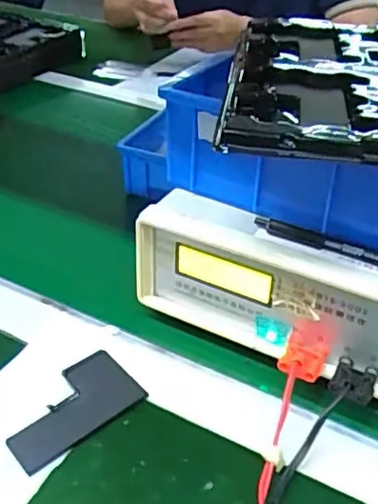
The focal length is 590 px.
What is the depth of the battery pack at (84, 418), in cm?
42.5
